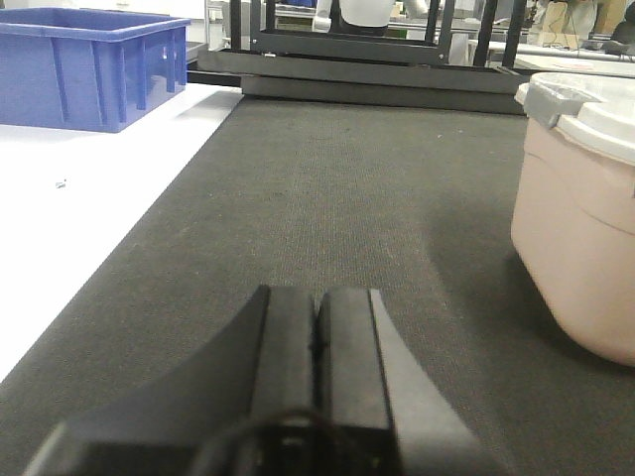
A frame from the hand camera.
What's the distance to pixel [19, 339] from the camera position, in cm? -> Roughly 31.7 cm.
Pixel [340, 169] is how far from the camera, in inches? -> Looks like 25.8 in.
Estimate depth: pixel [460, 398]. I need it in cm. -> It's roughly 28.7 cm from the lens.
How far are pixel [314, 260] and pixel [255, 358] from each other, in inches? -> Roughly 13.6 in.
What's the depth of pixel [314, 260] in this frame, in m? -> Roughly 0.426 m from the viewpoint.
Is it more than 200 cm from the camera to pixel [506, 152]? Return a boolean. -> False
